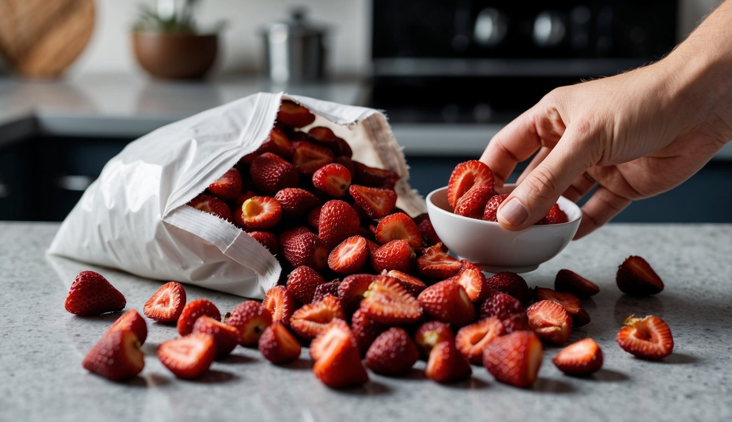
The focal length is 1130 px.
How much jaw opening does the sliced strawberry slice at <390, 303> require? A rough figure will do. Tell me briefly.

The real-world width of the sliced strawberry slice at <390, 303> is close to 30 millimetres.

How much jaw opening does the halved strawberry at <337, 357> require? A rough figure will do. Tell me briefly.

The real-world width of the halved strawberry at <337, 357> is close to 30 millimetres.

